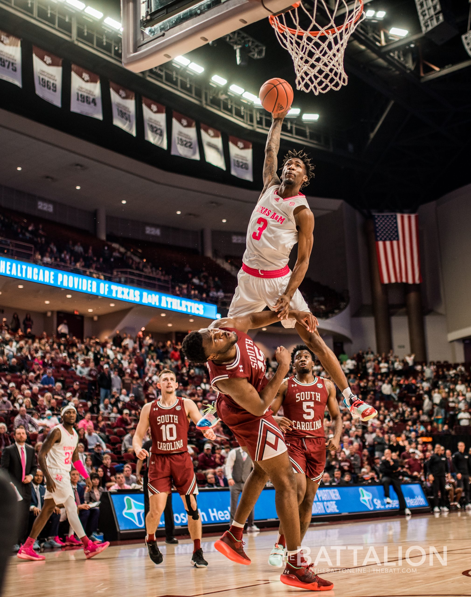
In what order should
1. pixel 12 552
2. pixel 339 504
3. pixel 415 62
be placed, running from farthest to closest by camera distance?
1. pixel 415 62
2. pixel 339 504
3. pixel 12 552

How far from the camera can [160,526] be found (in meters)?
11.0

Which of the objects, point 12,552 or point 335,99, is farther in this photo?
point 335,99

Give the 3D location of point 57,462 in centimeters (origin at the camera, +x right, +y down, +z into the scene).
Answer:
(-244, 225, 817)

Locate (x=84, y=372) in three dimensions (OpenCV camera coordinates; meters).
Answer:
(-4.80, 2.35, 19.03)

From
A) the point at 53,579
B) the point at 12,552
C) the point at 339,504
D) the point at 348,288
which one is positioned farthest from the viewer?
the point at 348,288

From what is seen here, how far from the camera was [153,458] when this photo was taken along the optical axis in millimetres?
7059

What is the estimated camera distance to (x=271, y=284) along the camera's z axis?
5543 mm

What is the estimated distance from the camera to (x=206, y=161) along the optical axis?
26.2 meters

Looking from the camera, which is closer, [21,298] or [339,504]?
[339,504]

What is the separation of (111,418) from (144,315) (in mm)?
11723

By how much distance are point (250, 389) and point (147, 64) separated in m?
3.04

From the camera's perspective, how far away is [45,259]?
24219mm

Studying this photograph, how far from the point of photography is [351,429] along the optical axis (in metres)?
19.1

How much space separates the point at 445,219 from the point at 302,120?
10336 mm

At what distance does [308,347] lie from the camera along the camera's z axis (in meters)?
5.87

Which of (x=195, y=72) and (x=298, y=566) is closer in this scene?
(x=298, y=566)

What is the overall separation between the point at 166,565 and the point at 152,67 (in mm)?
5113

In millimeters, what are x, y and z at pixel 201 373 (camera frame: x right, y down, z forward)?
(-1364, 3003, 23828)

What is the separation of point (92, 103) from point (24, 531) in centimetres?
1650

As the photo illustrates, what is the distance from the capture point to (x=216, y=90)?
27.1 metres

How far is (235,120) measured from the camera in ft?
91.8

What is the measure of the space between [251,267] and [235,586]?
2.73 m
